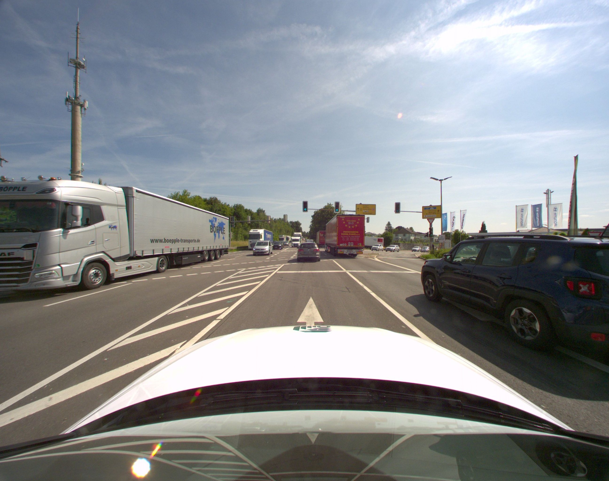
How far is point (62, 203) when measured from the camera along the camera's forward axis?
749 cm

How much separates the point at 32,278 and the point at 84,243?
1.59 m

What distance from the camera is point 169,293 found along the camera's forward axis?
278 inches

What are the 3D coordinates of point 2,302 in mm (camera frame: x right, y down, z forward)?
(-8772, 1784, 6526)

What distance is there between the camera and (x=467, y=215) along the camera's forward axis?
133ft

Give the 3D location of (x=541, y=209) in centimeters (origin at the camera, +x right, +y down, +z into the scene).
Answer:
(3496, -436, 3425)

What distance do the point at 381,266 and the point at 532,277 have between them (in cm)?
1070

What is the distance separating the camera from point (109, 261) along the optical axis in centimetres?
916

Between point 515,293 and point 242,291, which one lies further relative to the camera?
point 242,291

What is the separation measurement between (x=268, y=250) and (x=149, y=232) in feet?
50.1

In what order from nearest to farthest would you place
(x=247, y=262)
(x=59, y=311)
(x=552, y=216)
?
(x=59, y=311)
(x=247, y=262)
(x=552, y=216)

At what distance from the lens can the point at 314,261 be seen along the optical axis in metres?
17.4

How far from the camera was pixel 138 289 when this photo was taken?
780 centimetres

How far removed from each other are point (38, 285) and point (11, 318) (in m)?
2.78

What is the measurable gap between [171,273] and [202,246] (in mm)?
5492

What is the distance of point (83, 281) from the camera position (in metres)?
7.65

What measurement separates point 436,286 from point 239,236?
7825 cm

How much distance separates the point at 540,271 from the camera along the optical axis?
123 inches

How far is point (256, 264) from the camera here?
15756mm

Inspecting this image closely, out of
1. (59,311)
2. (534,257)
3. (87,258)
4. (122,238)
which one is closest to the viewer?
(534,257)

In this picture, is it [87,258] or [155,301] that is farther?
[87,258]

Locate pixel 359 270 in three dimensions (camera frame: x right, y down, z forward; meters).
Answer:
(2.63, 1.60, 11.79)

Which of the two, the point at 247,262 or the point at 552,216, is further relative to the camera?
the point at 552,216
